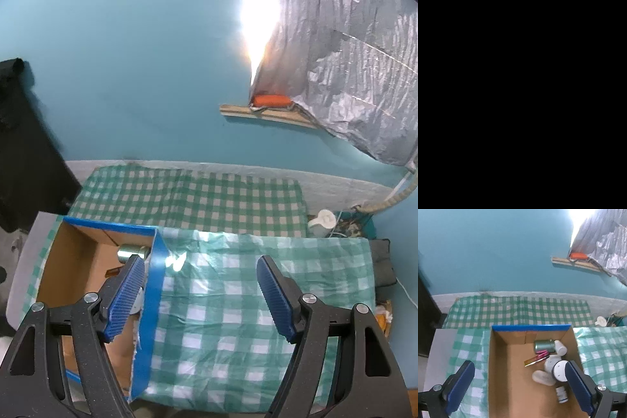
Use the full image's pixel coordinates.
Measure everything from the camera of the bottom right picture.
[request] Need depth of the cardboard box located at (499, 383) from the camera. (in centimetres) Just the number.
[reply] 32.3
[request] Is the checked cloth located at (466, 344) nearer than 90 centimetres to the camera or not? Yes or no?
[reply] yes
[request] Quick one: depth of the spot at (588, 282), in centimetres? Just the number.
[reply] 87.8
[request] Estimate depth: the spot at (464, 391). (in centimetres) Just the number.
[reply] 7.6
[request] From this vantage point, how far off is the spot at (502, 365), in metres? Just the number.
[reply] 0.360
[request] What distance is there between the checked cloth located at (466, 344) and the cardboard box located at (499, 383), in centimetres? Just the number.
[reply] 17.6
